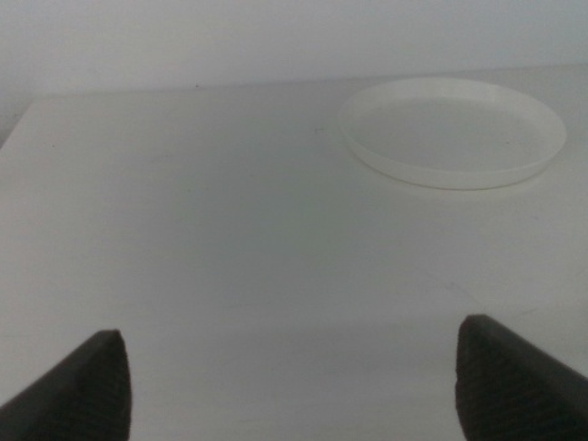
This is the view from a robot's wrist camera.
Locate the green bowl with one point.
no green bowl visible

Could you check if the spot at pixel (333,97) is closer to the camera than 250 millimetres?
no

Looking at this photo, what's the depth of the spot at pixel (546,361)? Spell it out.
ninety-five millimetres

